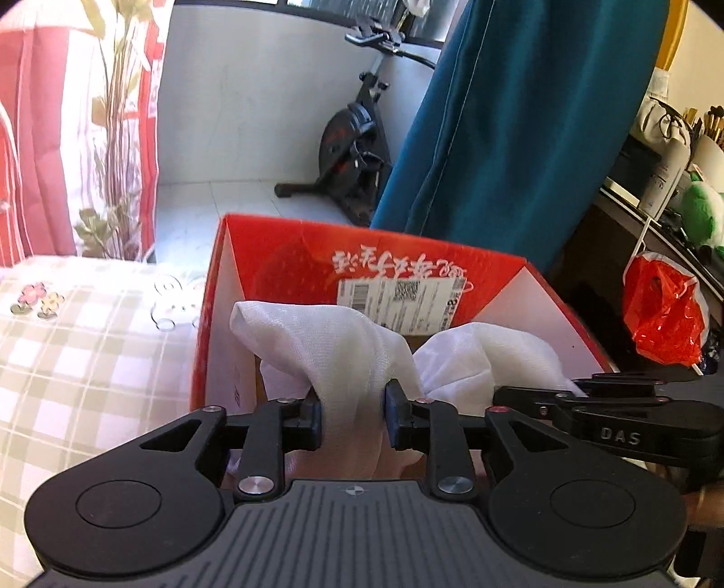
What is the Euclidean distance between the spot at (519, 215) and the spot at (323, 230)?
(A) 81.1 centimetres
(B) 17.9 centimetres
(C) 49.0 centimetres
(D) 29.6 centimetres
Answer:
(D) 29.6 centimetres
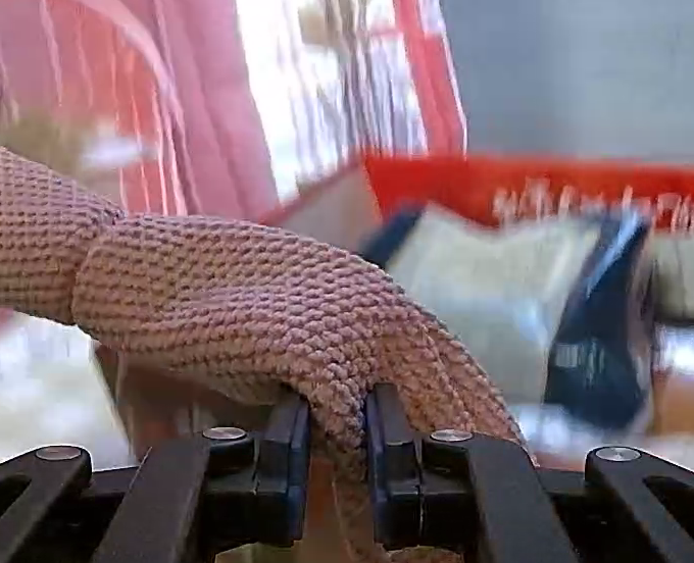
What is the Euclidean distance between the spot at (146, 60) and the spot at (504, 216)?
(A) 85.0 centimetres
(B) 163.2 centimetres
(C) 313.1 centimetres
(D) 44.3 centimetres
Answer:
(D) 44.3 centimetres
